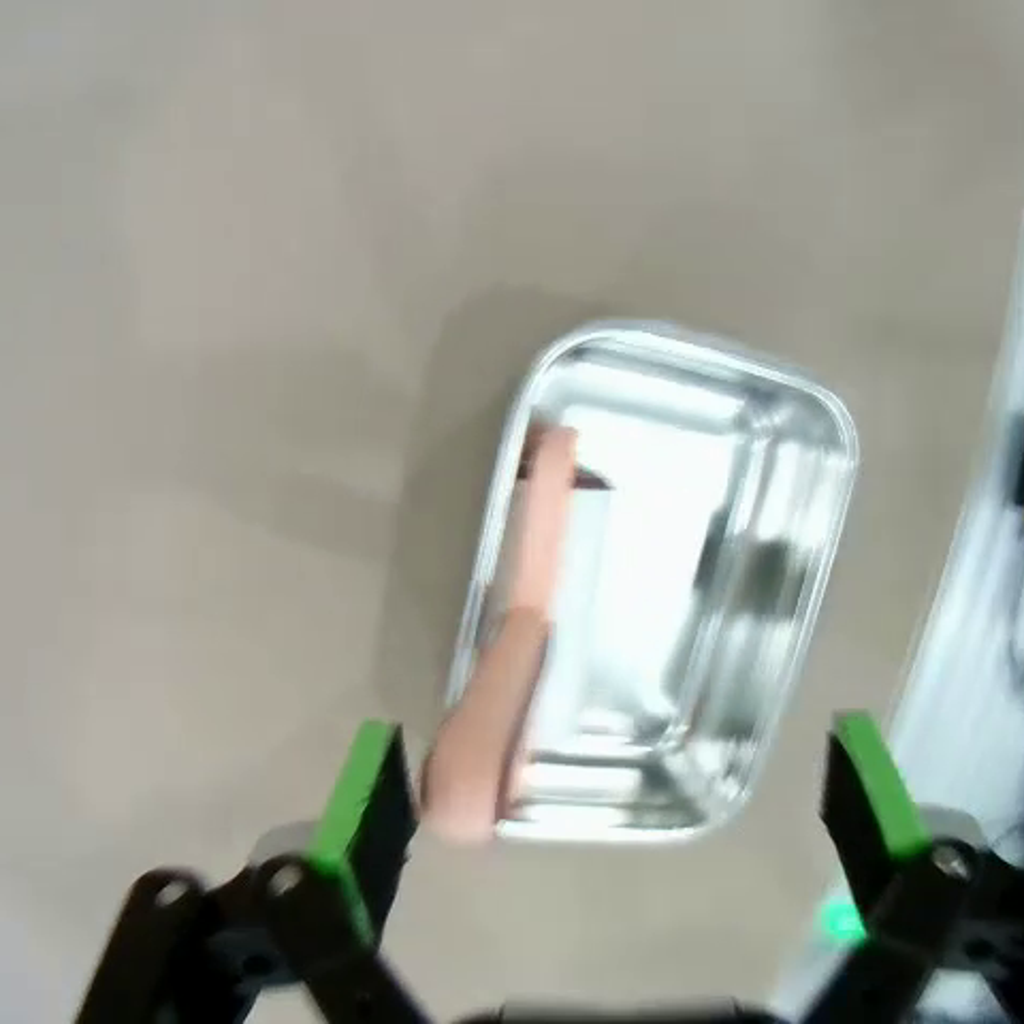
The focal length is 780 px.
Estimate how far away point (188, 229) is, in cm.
24.3
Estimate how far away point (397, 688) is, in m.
0.31
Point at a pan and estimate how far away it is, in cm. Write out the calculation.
Location: (771, 617)
Opposite edges: (471, 552), (810, 640)
Size in the image = √((810 − 471)² + (640 − 552)²) = 350 px
Actual size ≈ 12.9 cm
Distance = focal length × actual size ÷ size in the image = 780 × 12.9 ÷ 350 = 28.7 cm
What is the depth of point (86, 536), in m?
0.26
